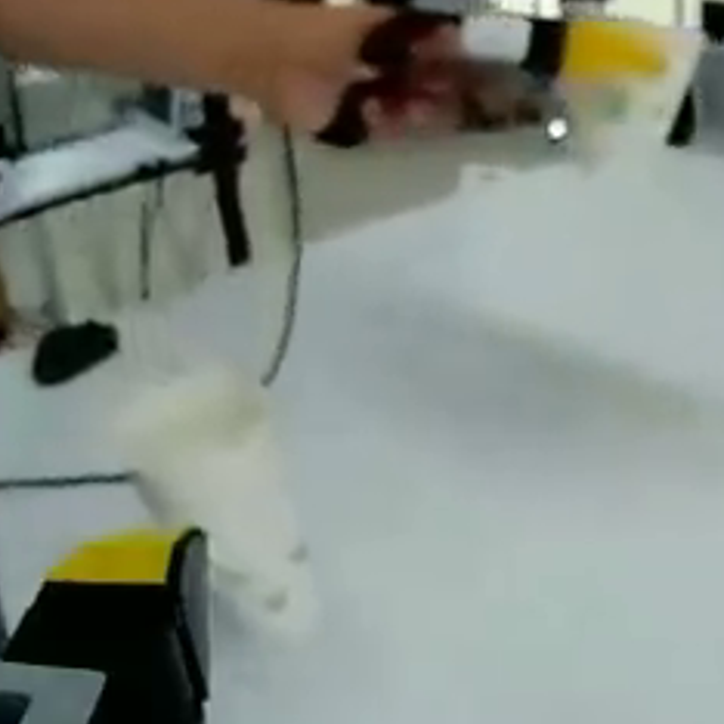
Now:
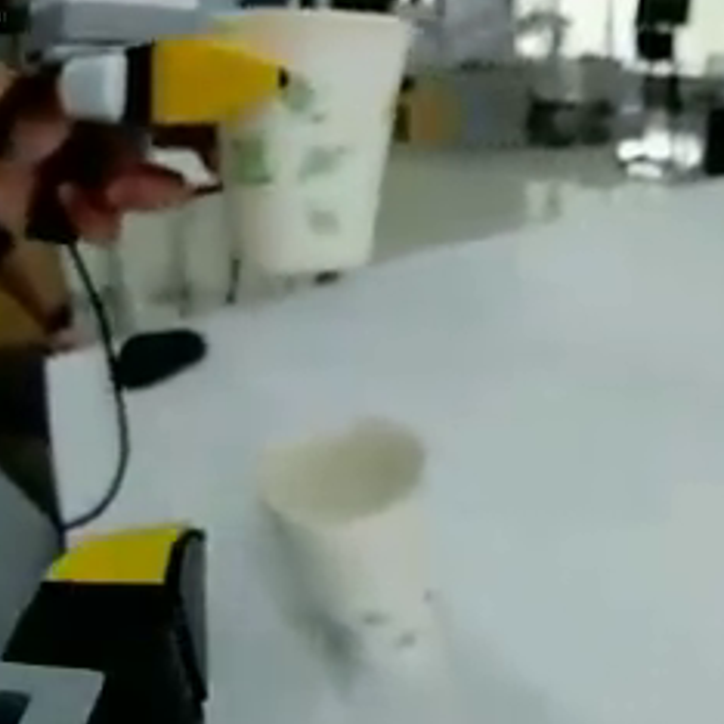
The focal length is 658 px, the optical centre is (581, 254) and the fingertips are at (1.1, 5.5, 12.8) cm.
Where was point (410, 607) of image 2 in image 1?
[282, 567]
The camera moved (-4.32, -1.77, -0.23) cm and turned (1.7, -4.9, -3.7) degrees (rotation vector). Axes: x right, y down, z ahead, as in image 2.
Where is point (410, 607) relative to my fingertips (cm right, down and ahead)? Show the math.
In image 1: (282, 567)
Lens distortion: too large to triangulate
Estimated depth ≈ 24.2 cm
Right of the camera ≈ -7.2 cm
Down from the camera ≈ 14.9 cm
Offset = (right, down, depth) - fingertips = (-7.2, 14.9, 24.2) - (1.1, 5.5, 12.8) = (-8.3, 9.4, 11.4) cm
Would the fingertips close on that exact spot? no
